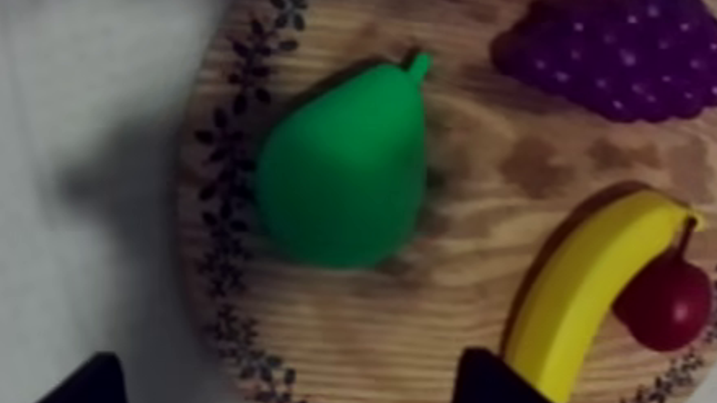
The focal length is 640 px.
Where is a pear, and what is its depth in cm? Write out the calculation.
Position in the image: (346, 163)
Opposite edges: (257, 153), (425, 160)
Size in pixels = √((425 - 257)² + (160 - 153)²) = 168 px
True size ≈ 6.0 cm
Distance = focal length × true size / size in pixels = 640 × 6.0 / 168 = 22.9 cm
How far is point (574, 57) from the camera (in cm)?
22.8
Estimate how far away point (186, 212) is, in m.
0.25
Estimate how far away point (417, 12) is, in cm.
25.5
